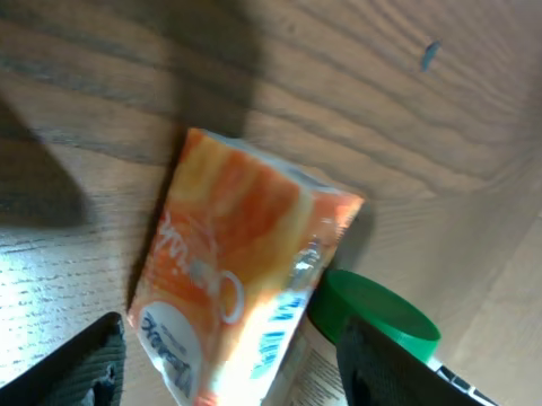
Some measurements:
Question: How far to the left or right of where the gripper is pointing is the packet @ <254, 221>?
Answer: Right 0.3 in

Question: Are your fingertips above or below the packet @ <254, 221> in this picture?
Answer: Below

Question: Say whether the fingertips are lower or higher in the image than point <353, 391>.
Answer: Higher

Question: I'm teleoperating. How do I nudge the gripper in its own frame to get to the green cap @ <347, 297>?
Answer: Right 2.4 in / down 2.1 in / forward 3.0 in

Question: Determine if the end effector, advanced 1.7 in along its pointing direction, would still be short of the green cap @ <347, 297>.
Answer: Yes

